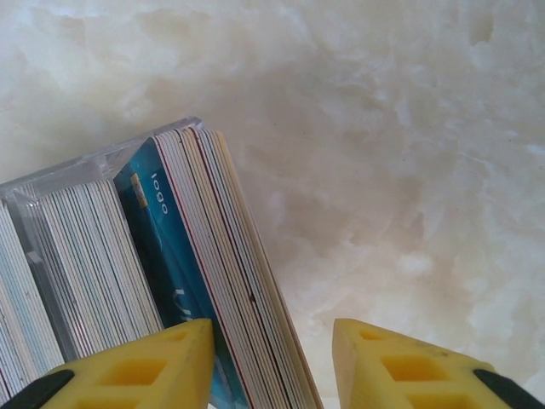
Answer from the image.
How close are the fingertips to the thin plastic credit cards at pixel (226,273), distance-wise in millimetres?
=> 24 millimetres.
